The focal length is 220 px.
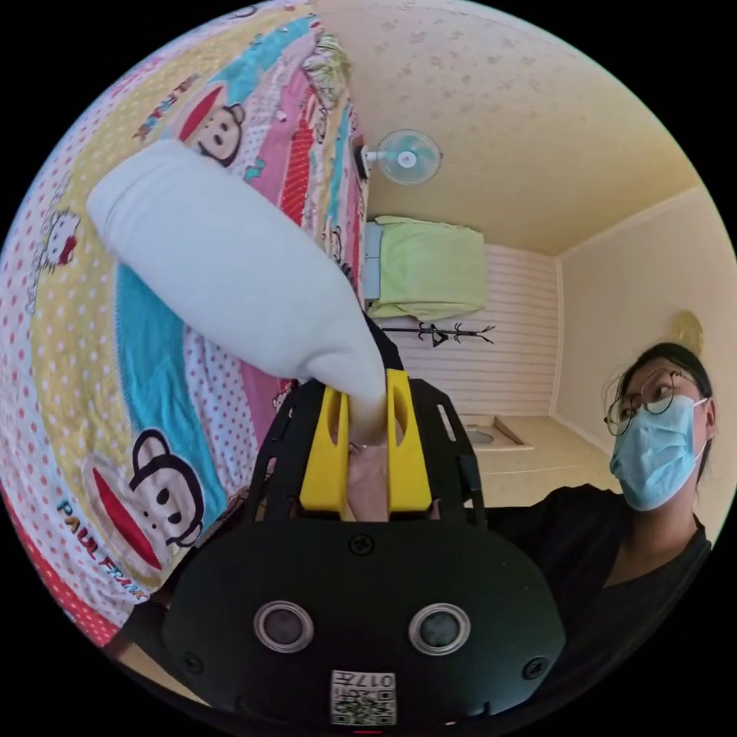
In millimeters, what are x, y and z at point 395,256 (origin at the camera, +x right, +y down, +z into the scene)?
(207, -1075, 1738)

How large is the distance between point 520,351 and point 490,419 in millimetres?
880

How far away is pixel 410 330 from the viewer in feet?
7.030

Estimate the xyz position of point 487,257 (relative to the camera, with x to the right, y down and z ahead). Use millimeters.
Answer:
(1291, -1332, 1989)

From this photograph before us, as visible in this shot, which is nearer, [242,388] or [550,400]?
[242,388]

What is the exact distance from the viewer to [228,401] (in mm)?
282

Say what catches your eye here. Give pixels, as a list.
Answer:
- white thermal shirt (231,273)

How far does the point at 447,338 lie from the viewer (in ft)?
6.980

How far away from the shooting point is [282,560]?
4.1cm

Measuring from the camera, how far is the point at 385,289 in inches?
70.54

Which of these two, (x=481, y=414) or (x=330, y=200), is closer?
(x=330, y=200)

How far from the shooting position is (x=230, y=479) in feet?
0.885

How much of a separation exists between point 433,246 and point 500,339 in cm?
124.9

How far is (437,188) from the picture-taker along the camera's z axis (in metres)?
1.231

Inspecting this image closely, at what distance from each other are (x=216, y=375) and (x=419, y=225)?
2.148 meters

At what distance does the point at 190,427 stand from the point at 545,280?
10.278ft

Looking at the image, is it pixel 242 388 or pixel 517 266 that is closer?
pixel 242 388

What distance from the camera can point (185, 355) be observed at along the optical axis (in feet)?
0.659
